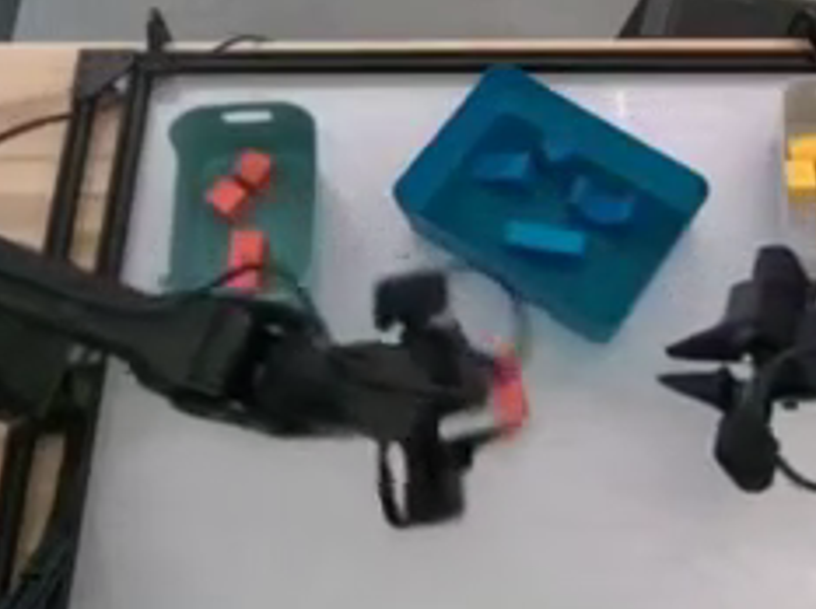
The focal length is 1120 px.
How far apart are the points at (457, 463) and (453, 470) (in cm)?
1.6
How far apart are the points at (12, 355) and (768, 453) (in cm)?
59.1
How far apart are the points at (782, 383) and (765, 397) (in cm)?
1.8
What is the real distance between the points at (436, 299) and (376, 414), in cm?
15.5
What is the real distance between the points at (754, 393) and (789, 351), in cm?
6.4
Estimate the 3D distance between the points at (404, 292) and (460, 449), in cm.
12.3
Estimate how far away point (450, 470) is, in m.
0.785
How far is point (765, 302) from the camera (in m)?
0.772
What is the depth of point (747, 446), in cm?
77.0
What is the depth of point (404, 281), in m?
0.837
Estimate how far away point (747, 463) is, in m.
0.769
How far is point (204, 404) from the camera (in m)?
0.705
